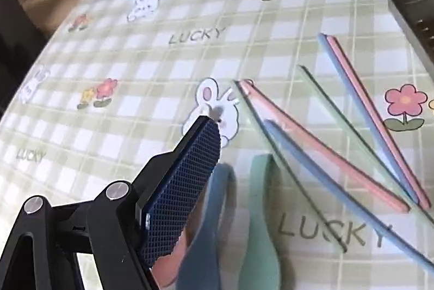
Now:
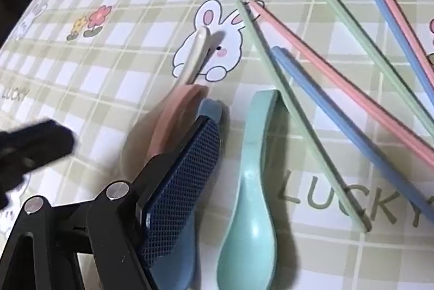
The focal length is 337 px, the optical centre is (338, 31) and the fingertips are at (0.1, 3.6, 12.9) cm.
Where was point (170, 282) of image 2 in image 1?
out of view
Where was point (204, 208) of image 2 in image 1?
[224, 245]
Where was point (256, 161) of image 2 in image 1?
[259, 207]
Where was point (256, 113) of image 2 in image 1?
[256, 171]
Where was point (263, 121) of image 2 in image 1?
[262, 177]
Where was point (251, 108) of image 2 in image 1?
[252, 168]
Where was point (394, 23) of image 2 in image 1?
[356, 96]
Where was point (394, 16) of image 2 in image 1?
[356, 90]
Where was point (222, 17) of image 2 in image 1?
[219, 94]
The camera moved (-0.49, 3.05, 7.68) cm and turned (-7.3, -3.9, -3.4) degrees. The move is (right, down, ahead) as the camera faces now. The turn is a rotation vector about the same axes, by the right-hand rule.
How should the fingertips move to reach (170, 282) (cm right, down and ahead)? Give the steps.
Match in image 1: out of view, so can't triangulate
Estimated depth ≈ 14.8 cm
Right of the camera ≈ -10.6 cm
Down from the camera ≈ 15.7 cm
From the fingertips = (right, down, depth) - fingertips = (-10.6, 15.7, 14.8) - (0.1, 3.6, 12.9) = (-10.7, 12.1, 1.9) cm
If I closed now, would that point be between the fingertips? no
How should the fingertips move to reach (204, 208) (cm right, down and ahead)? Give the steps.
Match in image 1: (224, 245)
Lens distortion: too large to triangulate
Estimated depth ≈ 18.9 cm
Right of the camera ≈ -9.0 cm
Down from the camera ≈ 11.7 cm
From the fingertips = (right, down, depth) - fingertips = (-9.0, 11.7, 18.9) - (0.1, 3.6, 12.9) = (-9.1, 8.1, 6.0) cm
If I closed now, would that point be between the fingertips? no
